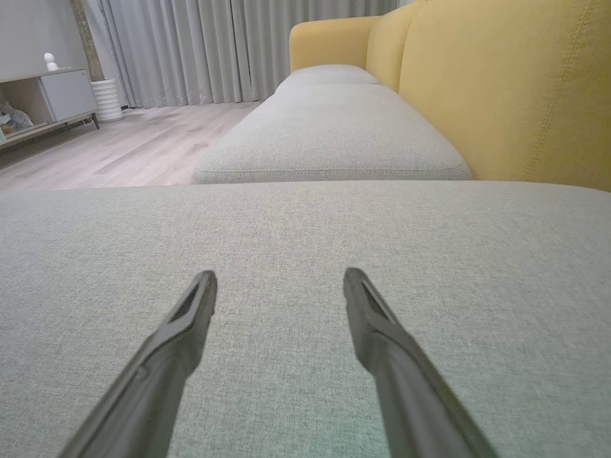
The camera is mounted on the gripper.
(1) Of pixel 410,153 and pixel 55,105, which lies nearer to the camera?
Solution: pixel 410,153
(2) Farther one, pixel 485,402 or pixel 558,27?
Solution: pixel 558,27
(3) What's the distance from my viewpoint to pixel 181,165? Report lengths in metres. Number only.
Solution: 1.719
(4) From the camera's point of view, which is nearer: pixel 159,37 or pixel 305,430?
Solution: pixel 305,430
(5) How far would I have to move to get from pixel 181,165 to pixel 485,402 in a straight line? Report lengths in metres. Number only.
Solution: 1.802
